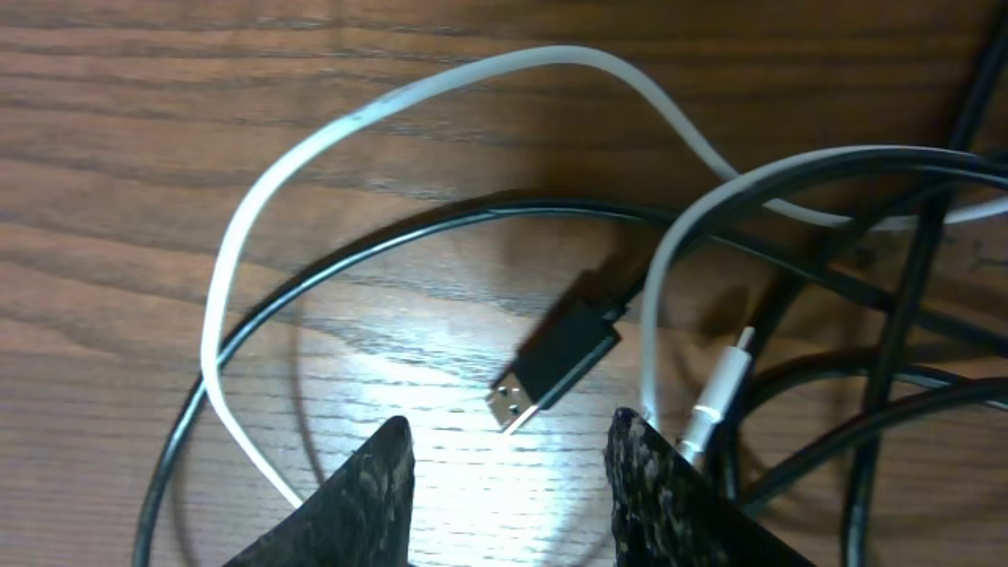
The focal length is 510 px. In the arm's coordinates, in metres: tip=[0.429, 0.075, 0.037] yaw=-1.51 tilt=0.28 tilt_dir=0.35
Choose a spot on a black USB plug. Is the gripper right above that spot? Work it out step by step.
Black USB plug: pixel (552, 361)
Where the gripper would land: (512, 384)
Error right in the picture ~ 0.011 m
Error up in the picture ~ 0.008 m
Picture right, in the arm's axes = (cos(yaw), sin(yaw)) = (cos(-1.51), sin(-1.51)) = (0.061, -0.998)
Picture up, in the arm's axes = (-sin(yaw), cos(yaw)) = (0.998, 0.061)
Move = error right * picture right + error up * picture up = 0.011 * (0.061, -0.998) + 0.008 * (0.998, 0.061) = (0.009, -0.010) m
Target = tip + move = (0.429, 0.075) + (0.009, -0.010) = (0.438, 0.065) m
Length of the move = sqrt(0.009**2 + (-0.010)**2) = 0.013 m
Lined up (within 0.02 m)? 0.013 < 0.02, so yes
